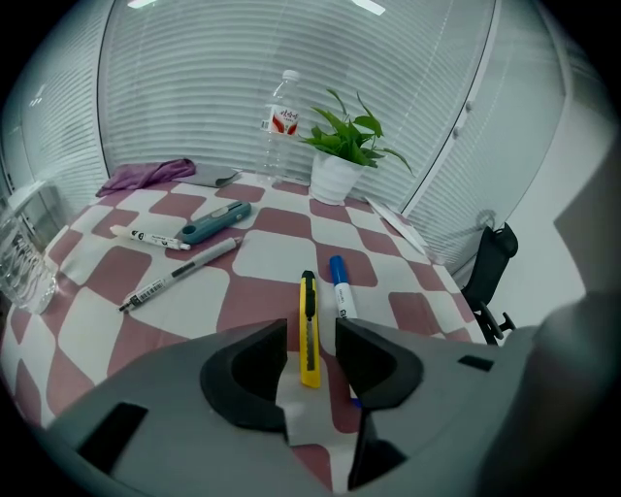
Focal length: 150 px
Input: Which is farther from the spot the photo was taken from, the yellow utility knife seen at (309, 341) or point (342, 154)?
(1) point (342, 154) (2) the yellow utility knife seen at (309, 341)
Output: 1
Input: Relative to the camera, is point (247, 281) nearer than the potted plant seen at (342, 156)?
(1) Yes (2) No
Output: 1
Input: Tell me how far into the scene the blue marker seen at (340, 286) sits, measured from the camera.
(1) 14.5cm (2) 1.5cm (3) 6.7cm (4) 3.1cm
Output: 1
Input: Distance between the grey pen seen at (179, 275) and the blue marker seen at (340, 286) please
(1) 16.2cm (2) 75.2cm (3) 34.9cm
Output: 1
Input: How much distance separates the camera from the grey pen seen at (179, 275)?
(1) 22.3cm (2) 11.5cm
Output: 2
